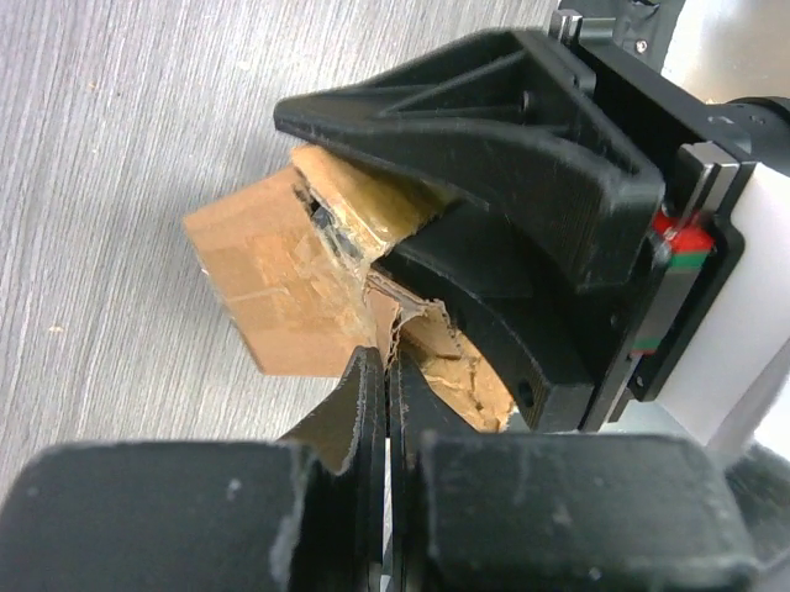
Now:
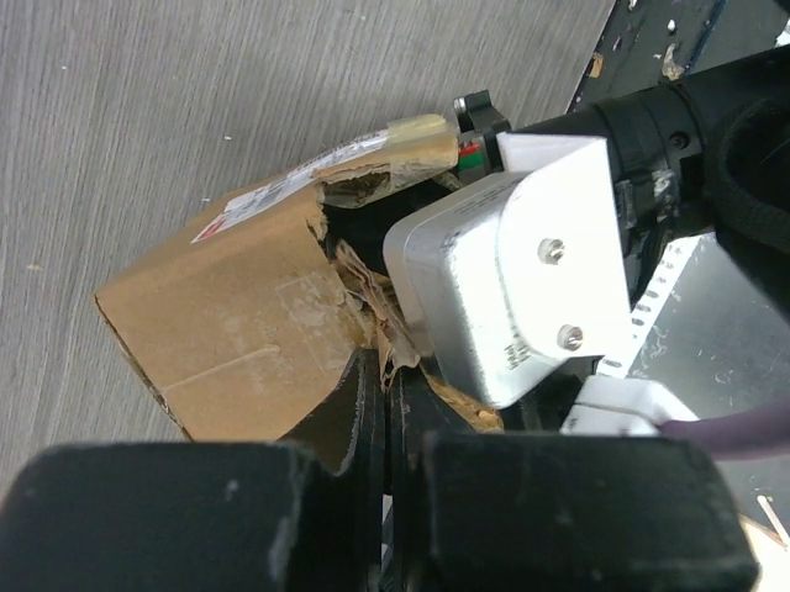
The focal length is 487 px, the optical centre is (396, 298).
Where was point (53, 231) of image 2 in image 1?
[76, 294]
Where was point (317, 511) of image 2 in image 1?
on the gripper
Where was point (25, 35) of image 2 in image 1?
[63, 126]
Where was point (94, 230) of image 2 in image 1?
[114, 290]
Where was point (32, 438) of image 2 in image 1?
hidden
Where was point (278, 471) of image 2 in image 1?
on the gripper
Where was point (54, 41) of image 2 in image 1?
[88, 130]
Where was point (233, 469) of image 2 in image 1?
on the gripper
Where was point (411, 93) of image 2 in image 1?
hidden
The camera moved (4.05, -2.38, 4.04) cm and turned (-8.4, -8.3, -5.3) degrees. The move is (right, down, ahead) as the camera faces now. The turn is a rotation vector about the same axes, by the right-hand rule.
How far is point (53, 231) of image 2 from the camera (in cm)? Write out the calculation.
Match in image 1: (76, 294)
Lens distortion: small
Without the rotation = (76, 294) rotated by (8.4, 8.3, 5.3) degrees = (170, 200)
Disparity in x = 170 - 53 = 117 px
Pixels from centre = 170 - 396 = -226 px
Depth = (focal length · move right - pixels from centre · move ahead) / disparity = (487 · 4.05 - (-226) · 4.04) / 117 = (1972.35 - (-913.04)) / 117 = 2885.39 / 117 = 24.7 cm
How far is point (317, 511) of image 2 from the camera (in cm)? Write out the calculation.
Match in image 1: it moves with the camera, so can't triangulate
Depth by eye ≈ 4.0 cm
